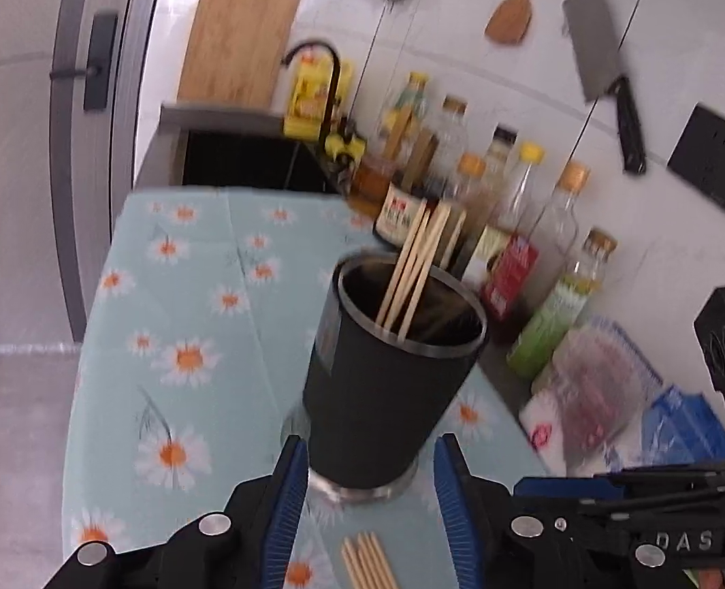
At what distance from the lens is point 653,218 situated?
377 mm

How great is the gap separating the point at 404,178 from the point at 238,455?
457 mm

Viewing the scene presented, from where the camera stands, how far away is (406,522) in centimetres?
29.7

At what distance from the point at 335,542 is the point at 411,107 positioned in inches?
24.25

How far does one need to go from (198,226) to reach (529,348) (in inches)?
18.70

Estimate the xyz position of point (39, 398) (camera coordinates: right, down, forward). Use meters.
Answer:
(-1.139, 0.322, 1.124)

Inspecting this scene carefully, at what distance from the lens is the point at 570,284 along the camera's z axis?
427mm

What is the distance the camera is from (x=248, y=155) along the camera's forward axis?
1047 millimetres

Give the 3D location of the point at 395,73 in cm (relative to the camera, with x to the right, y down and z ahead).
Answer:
(7.4, -53.5, 91.5)

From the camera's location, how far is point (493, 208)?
530 mm

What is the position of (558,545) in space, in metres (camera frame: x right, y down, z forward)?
(0.038, 0.047, 0.063)

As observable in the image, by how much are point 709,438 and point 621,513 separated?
262 millimetres

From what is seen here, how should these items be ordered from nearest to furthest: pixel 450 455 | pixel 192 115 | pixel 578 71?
1. pixel 450 455
2. pixel 578 71
3. pixel 192 115

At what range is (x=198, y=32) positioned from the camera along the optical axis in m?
0.849

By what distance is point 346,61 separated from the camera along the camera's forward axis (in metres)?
1.053

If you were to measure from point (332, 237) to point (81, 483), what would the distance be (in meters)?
0.491

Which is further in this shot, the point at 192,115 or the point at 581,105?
the point at 192,115

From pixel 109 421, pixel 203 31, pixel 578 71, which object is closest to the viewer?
pixel 109 421

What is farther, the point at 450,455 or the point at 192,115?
the point at 192,115

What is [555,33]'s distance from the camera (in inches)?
18.93

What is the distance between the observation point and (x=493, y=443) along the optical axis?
389 millimetres

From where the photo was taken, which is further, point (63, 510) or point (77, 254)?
point (77, 254)

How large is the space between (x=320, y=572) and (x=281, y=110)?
1.106 m
